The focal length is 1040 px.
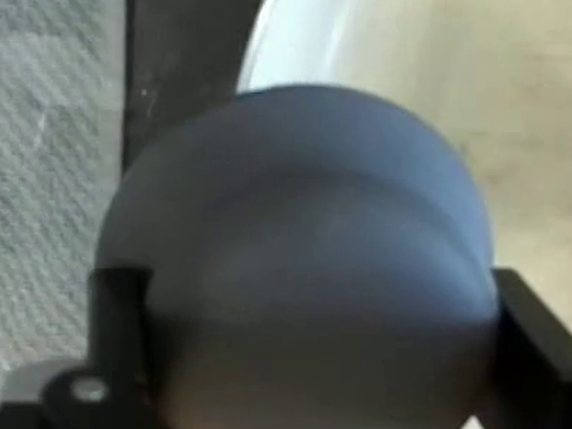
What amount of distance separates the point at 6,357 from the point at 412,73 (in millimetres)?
147

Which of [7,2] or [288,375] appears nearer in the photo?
[288,375]

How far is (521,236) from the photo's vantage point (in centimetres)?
29.4

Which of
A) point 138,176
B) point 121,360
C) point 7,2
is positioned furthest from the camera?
point 7,2

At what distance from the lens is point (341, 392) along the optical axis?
0.492ft

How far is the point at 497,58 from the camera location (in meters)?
0.28

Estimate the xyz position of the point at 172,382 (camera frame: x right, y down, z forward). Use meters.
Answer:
(-0.016, 0.024, 0.148)

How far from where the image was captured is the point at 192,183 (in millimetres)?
155

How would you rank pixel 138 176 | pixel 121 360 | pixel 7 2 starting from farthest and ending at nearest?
pixel 7 2, pixel 138 176, pixel 121 360

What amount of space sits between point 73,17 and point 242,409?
0.551ft

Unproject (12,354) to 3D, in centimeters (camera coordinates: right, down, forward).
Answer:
(-8.4, 4.3, 31.2)

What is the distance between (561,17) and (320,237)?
0.16 metres

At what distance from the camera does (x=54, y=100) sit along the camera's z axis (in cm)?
29.4

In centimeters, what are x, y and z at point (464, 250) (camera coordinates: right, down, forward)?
(2.5, 0.5, 15.4)

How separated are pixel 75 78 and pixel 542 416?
185mm

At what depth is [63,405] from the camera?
0.12 m

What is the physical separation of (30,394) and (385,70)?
0.17 m

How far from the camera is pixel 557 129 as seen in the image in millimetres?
290

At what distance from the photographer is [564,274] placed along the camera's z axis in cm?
29.6

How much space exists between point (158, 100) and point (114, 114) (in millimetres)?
13

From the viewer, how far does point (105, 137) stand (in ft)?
0.97

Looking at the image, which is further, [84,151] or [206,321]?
[84,151]

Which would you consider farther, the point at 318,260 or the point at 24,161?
the point at 24,161
